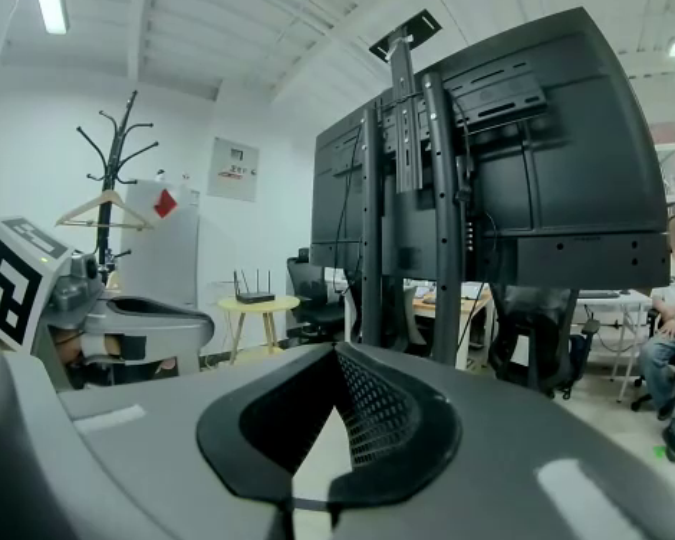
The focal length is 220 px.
For this image, determine the depth of the spot at (262, 48).
Options: 129 cm | 233 cm
Answer: 129 cm
how much farther is the spot at (197, 78) compared to the spot at (398, 339)
Options: 42 cm | 24 cm | 73 cm
Answer: 24 cm
Depth ordering question: the spot at (401, 302) in front of the spot at (188, 152) relative to the camera?
Options: Yes | No
Answer: Yes
Distance between the spot at (401, 302) and the spot at (277, 243) please
Options: 1552 cm | 709 cm | 324 cm | 148 cm
Answer: 148 cm
